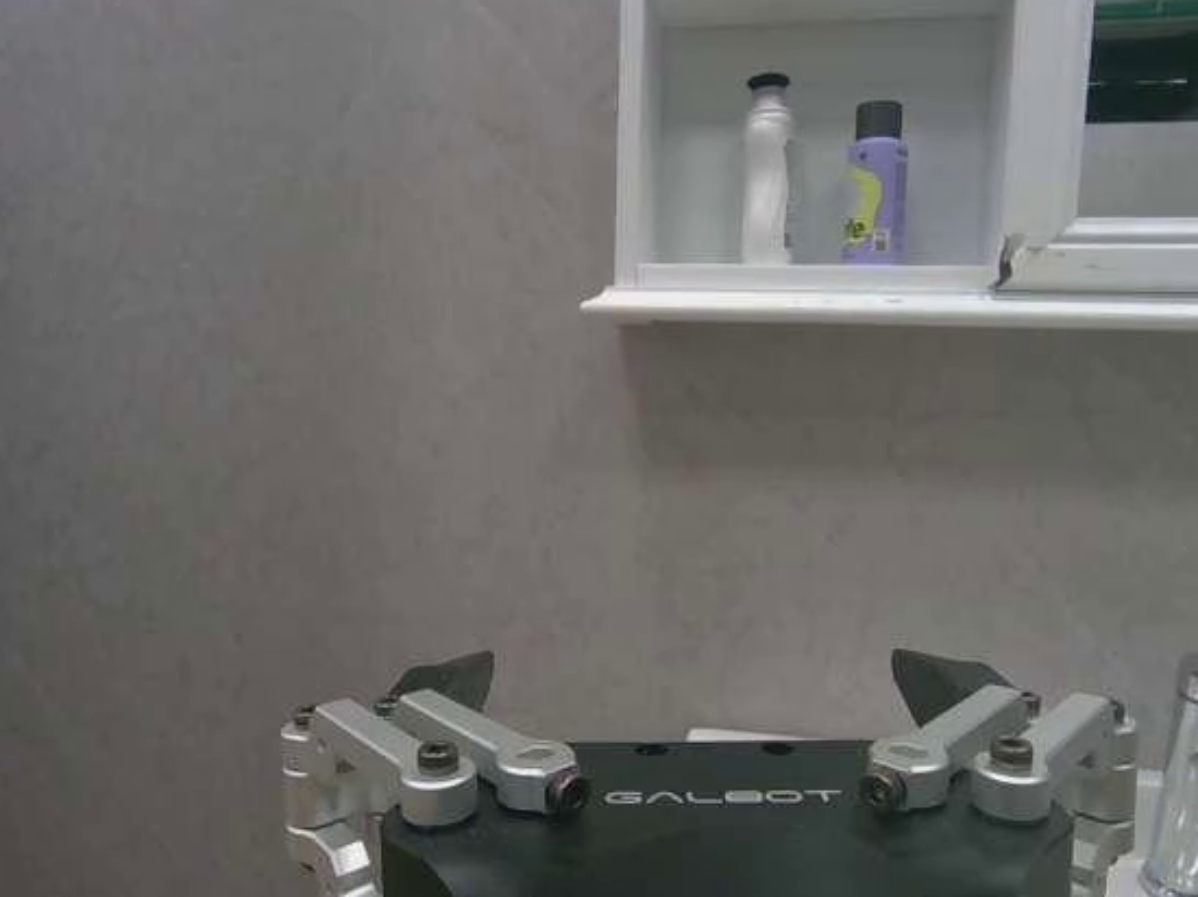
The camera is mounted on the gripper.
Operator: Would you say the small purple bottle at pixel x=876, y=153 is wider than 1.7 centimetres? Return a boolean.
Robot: True
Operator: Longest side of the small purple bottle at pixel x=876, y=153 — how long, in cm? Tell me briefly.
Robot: 11.8 centimetres end to end.
